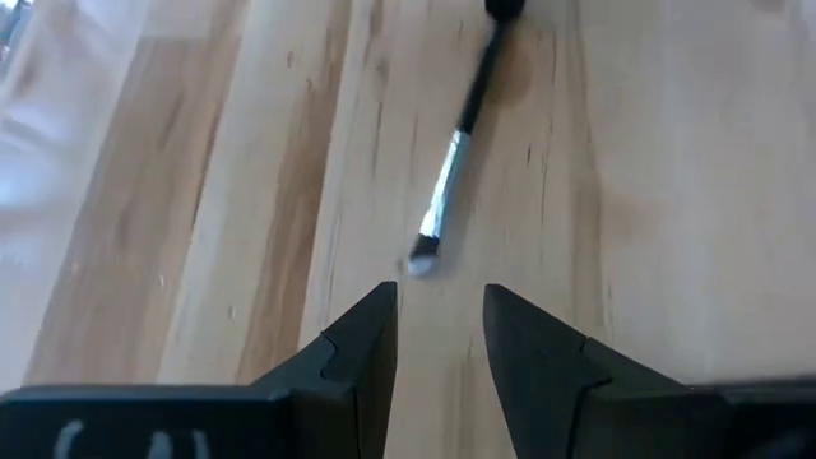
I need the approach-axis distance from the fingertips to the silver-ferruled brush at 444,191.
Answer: 4.9cm
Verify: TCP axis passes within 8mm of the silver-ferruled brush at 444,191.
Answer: no
